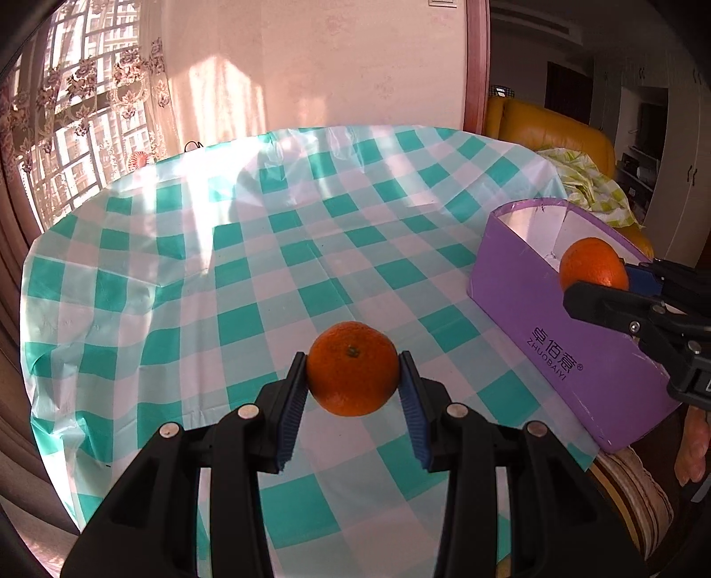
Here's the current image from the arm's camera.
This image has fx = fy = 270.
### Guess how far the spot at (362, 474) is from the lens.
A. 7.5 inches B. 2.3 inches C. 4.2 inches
A

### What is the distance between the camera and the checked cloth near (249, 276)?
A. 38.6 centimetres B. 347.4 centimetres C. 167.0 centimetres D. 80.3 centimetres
A

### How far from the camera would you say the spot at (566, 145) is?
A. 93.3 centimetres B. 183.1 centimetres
A

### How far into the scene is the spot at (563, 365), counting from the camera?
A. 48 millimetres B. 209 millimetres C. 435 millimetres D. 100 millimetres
B

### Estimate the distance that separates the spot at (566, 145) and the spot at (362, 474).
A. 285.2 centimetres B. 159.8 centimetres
B

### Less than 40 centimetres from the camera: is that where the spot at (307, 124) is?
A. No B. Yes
A

